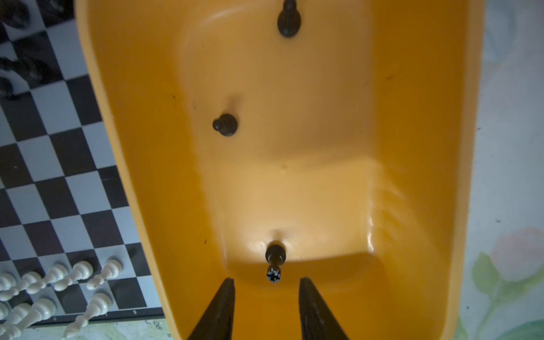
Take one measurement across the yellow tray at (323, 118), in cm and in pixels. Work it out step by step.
Real size ≈ 16.5 cm
Opposite edges: (119, 170), (471, 170)
Apparent size = 471 - 119 = 352 px
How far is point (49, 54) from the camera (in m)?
0.138
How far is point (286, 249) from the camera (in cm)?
16.9
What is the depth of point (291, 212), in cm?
16.1
